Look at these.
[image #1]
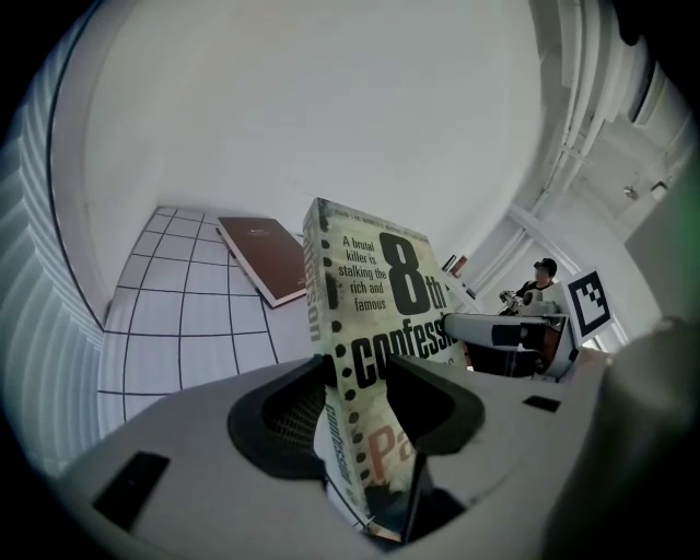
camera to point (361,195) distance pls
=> 52.0 centimeters
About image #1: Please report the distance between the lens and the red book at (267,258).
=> 29.2 centimeters
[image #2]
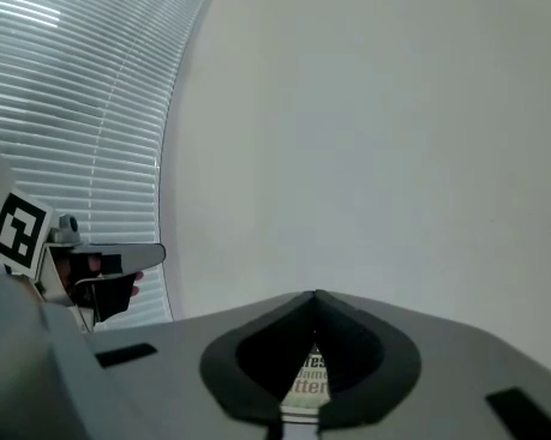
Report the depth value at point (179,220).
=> 44.1 centimeters
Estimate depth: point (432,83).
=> 26.5 centimeters
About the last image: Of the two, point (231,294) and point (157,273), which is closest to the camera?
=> point (157,273)
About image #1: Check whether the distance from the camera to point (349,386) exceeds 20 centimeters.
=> no
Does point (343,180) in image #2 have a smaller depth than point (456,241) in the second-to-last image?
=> yes
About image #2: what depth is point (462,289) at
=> 26.1 centimeters
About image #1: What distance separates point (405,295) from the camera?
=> 12.5 centimeters
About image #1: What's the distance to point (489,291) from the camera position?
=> 222.0 centimeters
